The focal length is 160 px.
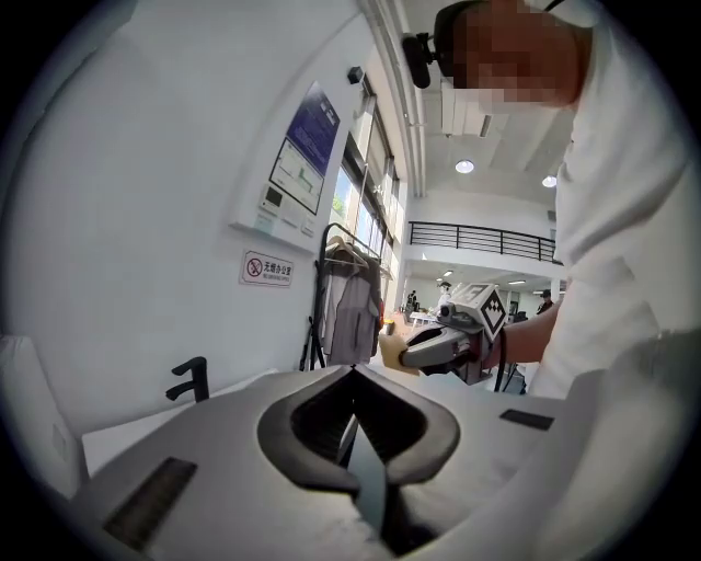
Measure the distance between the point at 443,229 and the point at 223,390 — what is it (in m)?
5.52

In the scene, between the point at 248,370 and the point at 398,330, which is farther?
the point at 398,330

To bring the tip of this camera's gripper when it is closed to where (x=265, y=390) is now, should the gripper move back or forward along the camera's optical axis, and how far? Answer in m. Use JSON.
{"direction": "back", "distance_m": 0.046}

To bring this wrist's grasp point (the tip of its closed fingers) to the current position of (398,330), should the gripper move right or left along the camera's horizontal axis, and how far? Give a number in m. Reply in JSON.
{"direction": "right", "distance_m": 1.000}

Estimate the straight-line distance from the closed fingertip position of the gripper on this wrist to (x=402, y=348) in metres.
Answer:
0.13

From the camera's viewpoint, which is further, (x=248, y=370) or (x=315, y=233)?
(x=315, y=233)

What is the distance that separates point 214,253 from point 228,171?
258 millimetres

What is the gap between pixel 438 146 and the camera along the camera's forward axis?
11.298 ft

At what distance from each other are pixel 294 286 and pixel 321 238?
11.37 inches

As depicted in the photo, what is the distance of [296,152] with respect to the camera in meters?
0.56

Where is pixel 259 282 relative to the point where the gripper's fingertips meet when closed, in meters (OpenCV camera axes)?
(-0.355, -0.056, 0.461)

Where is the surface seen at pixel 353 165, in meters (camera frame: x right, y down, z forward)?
(0.019, -1.331, 1.641)

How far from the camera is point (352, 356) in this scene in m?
1.02

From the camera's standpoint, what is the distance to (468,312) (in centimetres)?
22.1

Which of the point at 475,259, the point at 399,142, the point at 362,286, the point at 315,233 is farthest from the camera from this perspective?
the point at 475,259

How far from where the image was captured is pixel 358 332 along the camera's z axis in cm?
101.3

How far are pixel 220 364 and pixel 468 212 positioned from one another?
595.9 centimetres

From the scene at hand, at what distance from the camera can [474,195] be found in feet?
13.32

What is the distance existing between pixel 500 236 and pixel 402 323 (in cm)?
401.3

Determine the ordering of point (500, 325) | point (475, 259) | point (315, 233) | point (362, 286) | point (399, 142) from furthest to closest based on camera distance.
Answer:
point (475, 259), point (399, 142), point (362, 286), point (315, 233), point (500, 325)

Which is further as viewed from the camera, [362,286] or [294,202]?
[362,286]

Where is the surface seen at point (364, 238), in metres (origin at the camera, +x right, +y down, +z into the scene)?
(0.190, -0.669, 2.409)

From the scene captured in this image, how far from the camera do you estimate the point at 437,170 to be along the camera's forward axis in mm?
4260

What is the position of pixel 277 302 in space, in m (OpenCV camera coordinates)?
(-0.314, 0.086, 0.662)

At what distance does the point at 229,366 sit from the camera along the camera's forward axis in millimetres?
457

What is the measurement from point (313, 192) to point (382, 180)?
10.861ft

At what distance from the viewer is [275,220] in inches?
21.46
